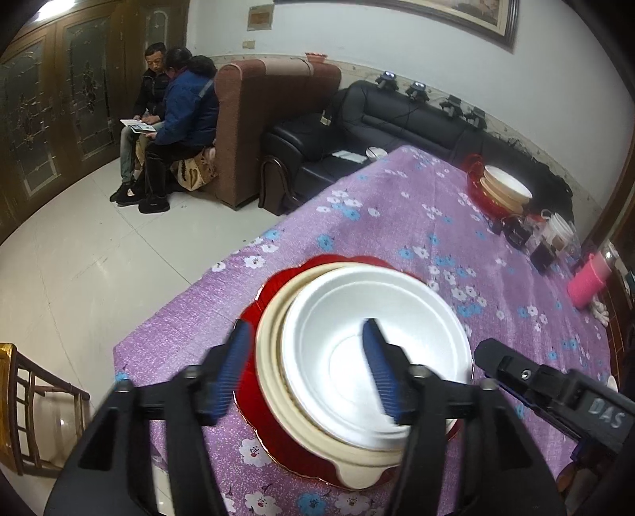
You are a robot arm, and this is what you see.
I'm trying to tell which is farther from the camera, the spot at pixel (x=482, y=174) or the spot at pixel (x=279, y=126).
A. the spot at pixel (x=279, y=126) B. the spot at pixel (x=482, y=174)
A
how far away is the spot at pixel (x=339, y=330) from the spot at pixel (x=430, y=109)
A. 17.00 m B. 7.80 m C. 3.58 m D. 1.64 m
D
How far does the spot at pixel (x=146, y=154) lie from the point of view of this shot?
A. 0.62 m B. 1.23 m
B
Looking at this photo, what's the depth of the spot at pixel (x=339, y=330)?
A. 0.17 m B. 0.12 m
A
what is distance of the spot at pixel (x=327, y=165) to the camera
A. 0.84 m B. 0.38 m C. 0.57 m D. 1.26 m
D
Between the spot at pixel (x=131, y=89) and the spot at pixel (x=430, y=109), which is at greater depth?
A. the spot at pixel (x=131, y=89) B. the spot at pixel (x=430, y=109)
A
